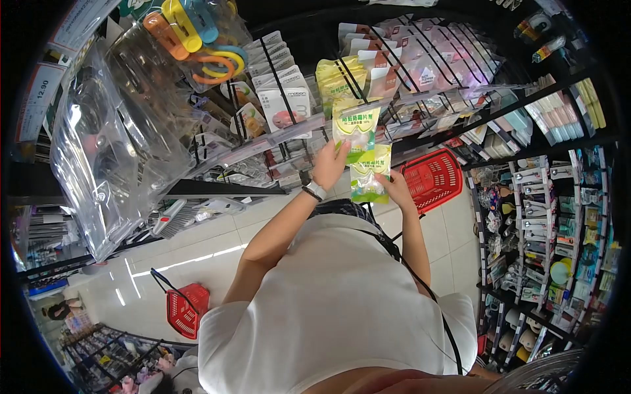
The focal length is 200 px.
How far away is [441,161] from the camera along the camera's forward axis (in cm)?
128.4

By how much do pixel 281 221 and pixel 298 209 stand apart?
1.64 inches

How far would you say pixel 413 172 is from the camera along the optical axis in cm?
149.5

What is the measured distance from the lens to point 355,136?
0.418m

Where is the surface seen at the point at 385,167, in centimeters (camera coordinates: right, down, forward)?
(17.4, -7.3, 50.5)

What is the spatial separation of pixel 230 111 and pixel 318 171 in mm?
303

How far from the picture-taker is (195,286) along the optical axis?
1.493m

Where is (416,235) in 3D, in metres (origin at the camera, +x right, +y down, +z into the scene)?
(0.239, 0.098, 0.448)

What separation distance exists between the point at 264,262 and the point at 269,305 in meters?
0.159

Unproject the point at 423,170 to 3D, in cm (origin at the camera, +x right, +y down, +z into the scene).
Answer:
(86.7, -20.7, 150.5)

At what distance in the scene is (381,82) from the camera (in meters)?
0.402

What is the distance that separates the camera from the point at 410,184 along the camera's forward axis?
147.6cm

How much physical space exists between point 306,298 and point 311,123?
0.889 ft

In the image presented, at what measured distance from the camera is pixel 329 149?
41.0cm

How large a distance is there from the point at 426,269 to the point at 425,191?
1219 millimetres

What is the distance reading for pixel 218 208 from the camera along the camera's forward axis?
88.7 centimetres

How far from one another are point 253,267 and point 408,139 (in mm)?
1344

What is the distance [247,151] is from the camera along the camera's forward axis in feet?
1.128
